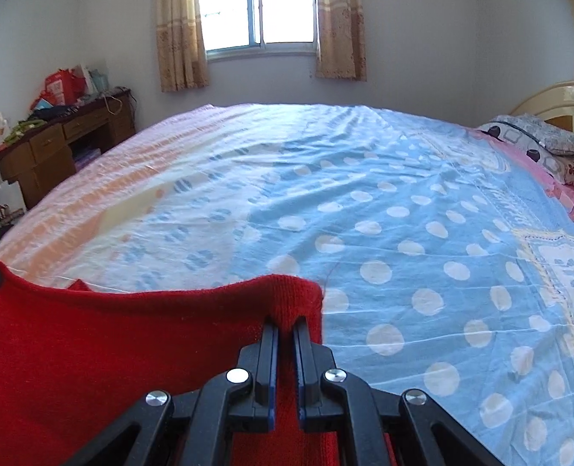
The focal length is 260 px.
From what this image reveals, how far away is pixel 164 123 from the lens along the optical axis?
93.2 cm

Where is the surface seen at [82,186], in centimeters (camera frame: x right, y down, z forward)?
(-42.3, -10.8, 42.0)

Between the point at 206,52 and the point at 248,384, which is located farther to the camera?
the point at 206,52

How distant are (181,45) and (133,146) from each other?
4.684ft

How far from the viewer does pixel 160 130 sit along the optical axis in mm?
825

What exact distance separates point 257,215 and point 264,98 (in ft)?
5.92

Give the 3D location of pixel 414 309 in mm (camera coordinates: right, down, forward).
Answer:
(109, 63, 198)

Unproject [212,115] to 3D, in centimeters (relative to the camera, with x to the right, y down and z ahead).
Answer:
(-28.2, -45.4, 91.3)

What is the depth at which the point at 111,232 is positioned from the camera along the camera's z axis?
0.30 metres

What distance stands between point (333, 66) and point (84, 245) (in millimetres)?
1799

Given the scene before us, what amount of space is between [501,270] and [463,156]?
1.524ft

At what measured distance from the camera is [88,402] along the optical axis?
0.12m

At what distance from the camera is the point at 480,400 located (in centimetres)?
12.2

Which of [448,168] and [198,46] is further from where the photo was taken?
[198,46]

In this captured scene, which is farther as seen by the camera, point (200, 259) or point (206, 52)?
point (206, 52)

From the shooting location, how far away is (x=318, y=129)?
661mm

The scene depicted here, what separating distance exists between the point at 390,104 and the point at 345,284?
189.8 centimetres

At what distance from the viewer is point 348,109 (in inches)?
39.23

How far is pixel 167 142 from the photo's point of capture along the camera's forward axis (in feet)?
2.05

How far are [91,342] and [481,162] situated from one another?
81.6 centimetres

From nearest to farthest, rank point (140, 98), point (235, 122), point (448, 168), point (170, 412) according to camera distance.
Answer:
point (170, 412), point (448, 168), point (235, 122), point (140, 98)

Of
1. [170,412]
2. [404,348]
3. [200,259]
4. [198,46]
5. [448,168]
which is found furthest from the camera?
[198,46]

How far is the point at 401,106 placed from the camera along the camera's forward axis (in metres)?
1.67
